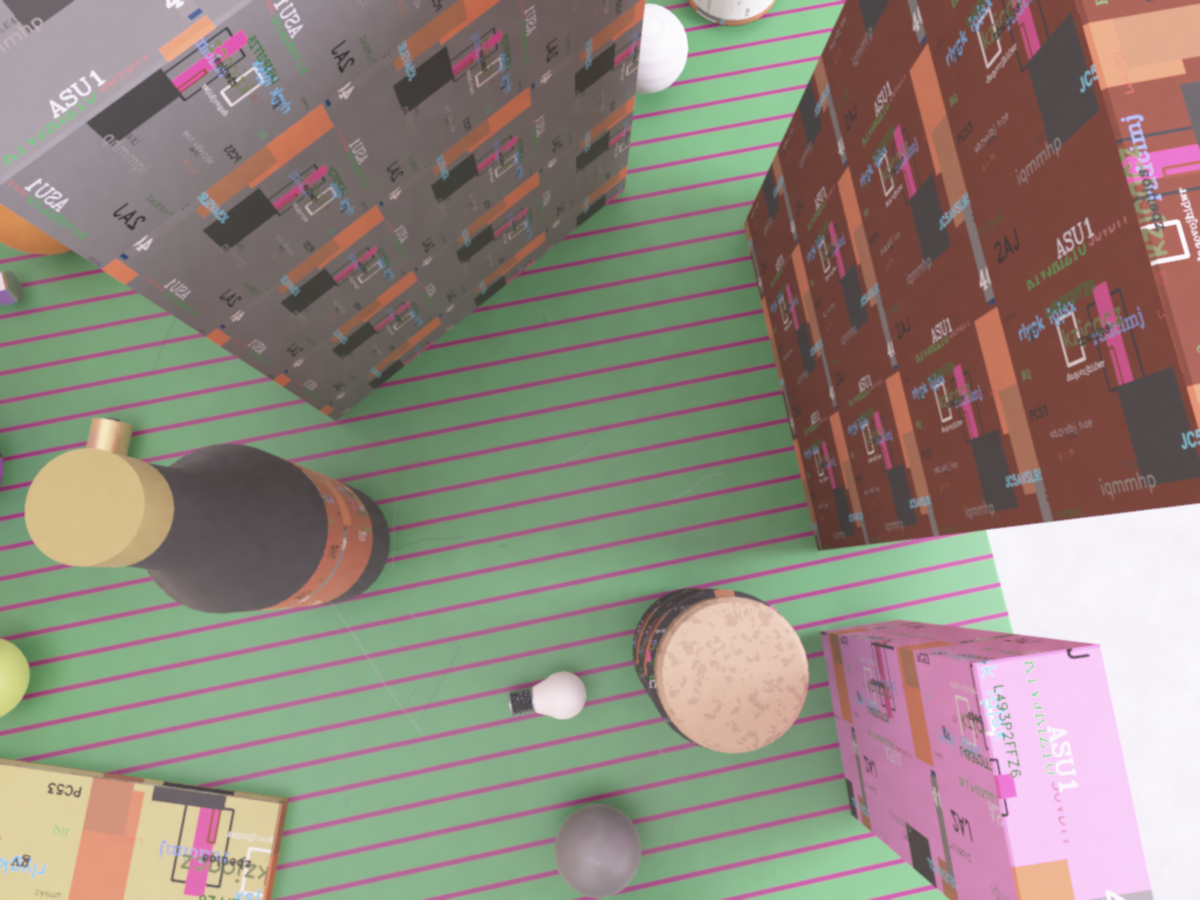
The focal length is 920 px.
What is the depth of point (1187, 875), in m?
1.180
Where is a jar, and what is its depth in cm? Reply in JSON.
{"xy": [721, 668], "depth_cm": 33.6}
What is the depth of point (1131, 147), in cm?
18.2
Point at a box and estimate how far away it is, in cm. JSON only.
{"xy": [987, 760], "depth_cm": 28.0}
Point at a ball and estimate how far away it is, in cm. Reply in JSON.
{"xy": [597, 850], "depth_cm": 40.8}
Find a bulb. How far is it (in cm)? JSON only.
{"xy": [551, 697], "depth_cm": 43.4}
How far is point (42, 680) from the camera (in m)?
0.451
